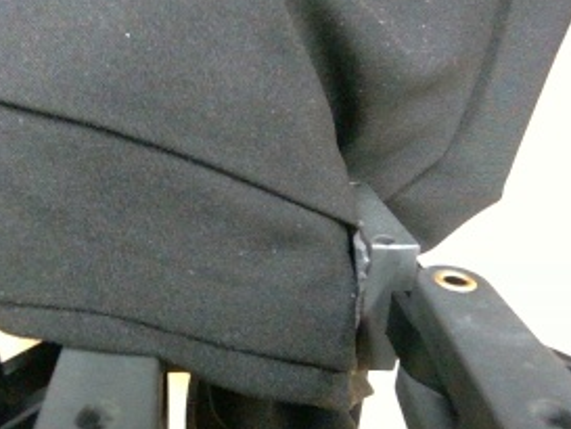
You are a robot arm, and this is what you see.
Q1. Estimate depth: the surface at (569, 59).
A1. ~0.151 metres

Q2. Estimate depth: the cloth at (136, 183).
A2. ~0.069 metres

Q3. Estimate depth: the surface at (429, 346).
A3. ~0.071 metres

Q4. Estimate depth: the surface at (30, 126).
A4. ~0.066 metres

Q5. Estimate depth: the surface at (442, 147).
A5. ~0.129 metres

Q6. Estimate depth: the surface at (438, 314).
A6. ~0.071 metres

